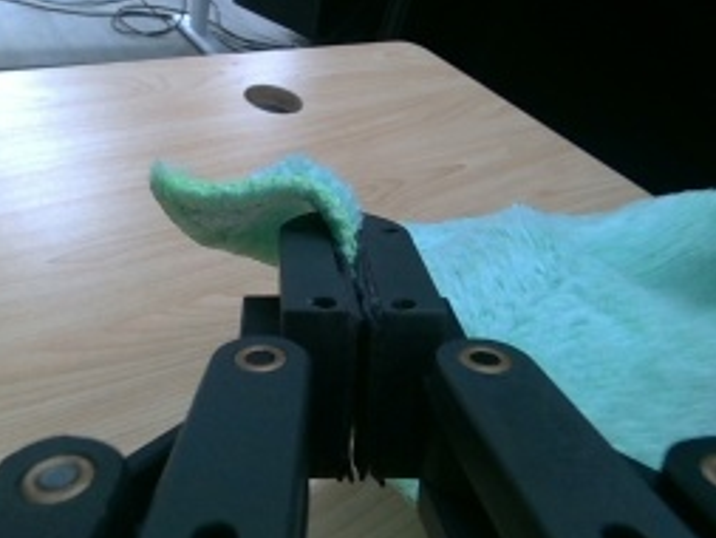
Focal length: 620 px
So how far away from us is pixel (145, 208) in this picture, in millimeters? 355 mm
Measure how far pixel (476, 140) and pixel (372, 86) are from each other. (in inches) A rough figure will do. 4 in
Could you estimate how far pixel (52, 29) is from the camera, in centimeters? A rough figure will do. 176 cm
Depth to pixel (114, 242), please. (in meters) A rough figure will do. 0.33 m
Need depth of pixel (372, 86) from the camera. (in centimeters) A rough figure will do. 57 cm
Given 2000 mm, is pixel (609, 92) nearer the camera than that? Yep
